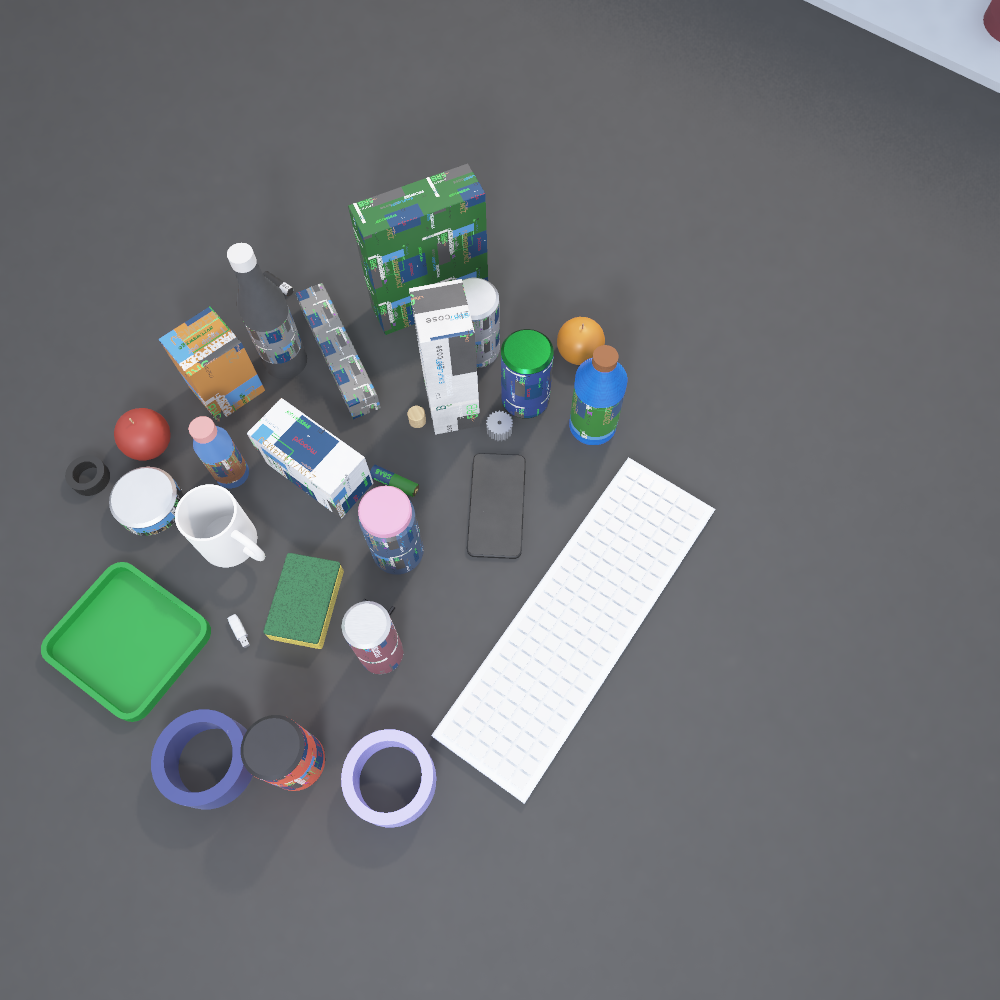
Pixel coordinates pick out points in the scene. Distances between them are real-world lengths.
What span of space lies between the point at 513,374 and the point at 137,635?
0.56m

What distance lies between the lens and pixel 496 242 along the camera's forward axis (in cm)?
131.5

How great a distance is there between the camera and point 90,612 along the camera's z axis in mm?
1091

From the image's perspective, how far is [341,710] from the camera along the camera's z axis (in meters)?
1.04

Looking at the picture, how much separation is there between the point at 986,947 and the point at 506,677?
0.58 meters

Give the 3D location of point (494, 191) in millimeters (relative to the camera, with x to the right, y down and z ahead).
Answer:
(-8, -473, 1354)

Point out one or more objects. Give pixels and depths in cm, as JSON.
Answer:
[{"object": "box", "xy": [338, 351], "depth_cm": 119.7}, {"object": "cylinder", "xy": [416, 416], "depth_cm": 117.4}]

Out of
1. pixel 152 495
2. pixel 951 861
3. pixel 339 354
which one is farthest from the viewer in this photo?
pixel 339 354

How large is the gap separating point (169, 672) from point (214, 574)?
133 millimetres

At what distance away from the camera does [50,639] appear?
1064 mm

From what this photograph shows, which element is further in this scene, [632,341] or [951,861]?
[632,341]

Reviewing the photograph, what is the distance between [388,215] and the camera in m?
1.07

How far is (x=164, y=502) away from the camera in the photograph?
111.4 cm

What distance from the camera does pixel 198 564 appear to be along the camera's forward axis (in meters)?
1.12

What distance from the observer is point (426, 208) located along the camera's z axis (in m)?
1.08

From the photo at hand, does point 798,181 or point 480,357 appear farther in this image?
point 798,181

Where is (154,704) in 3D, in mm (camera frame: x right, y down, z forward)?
(-409, 242, 1045)

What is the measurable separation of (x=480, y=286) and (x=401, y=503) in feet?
1.06
